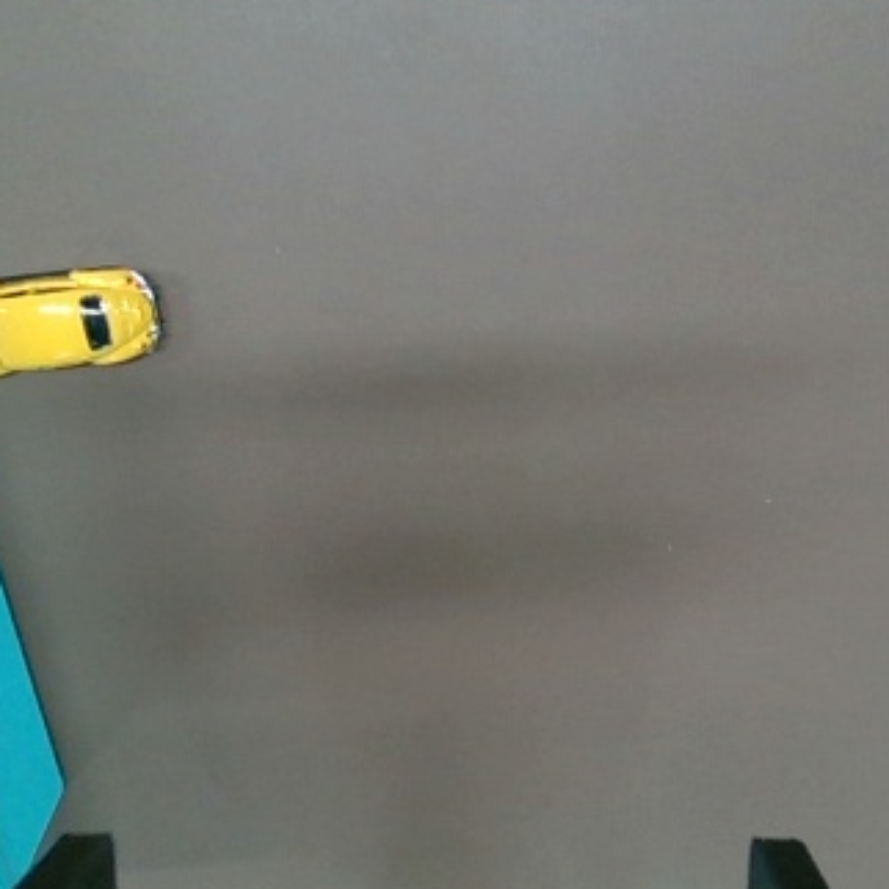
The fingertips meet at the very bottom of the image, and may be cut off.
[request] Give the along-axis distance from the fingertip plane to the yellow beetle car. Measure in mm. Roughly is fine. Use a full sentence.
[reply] The yellow beetle car lies ahead of the gripper tips, along the gripper axis, by 355mm.
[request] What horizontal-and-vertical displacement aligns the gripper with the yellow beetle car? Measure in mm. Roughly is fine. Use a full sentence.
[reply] Aligning the claw with the yellow beetle car in the end effector's frame takes 192mm to the left and 97mm up.
